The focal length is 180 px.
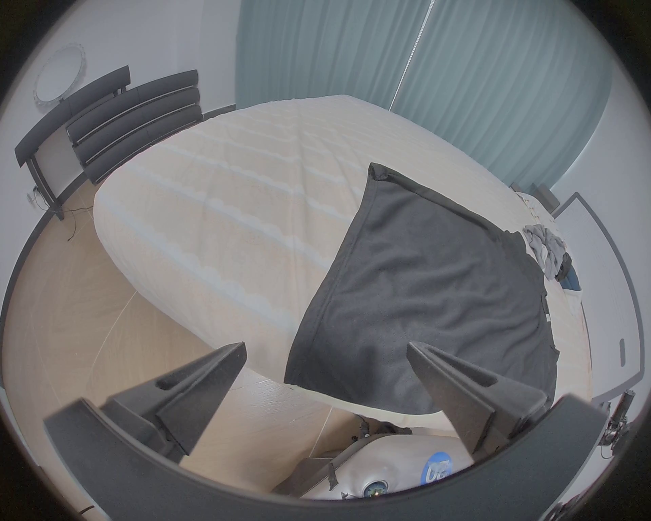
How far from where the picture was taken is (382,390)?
13.3 centimetres

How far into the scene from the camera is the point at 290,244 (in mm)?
187

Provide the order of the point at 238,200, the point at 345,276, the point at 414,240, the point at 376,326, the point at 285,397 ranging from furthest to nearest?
the point at 285,397, the point at 414,240, the point at 238,200, the point at 345,276, the point at 376,326

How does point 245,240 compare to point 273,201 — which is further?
point 273,201

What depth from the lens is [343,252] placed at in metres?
0.197

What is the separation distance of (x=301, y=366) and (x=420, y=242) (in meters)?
0.219

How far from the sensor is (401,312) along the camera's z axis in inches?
6.75

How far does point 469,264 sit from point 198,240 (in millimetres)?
384

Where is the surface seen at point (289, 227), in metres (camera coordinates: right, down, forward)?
(-0.041, -0.038, 0.199)

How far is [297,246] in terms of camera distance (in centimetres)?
18.8

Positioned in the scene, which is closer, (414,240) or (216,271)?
(216,271)

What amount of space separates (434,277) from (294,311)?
180mm

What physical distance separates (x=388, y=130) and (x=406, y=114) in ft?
3.243

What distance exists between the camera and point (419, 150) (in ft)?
1.664

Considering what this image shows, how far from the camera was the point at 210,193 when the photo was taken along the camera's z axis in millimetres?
200

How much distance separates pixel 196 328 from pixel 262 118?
0.498 meters

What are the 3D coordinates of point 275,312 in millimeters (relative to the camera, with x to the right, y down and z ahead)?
(-43, 47, 150)

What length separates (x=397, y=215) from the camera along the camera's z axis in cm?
25.0

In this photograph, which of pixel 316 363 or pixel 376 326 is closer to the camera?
pixel 316 363

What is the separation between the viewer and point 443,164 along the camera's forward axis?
50.3 cm

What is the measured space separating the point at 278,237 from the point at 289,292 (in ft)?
0.210

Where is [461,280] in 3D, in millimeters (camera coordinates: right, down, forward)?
(202, 29, 217)

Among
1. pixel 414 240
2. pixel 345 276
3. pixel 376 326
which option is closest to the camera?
pixel 376 326
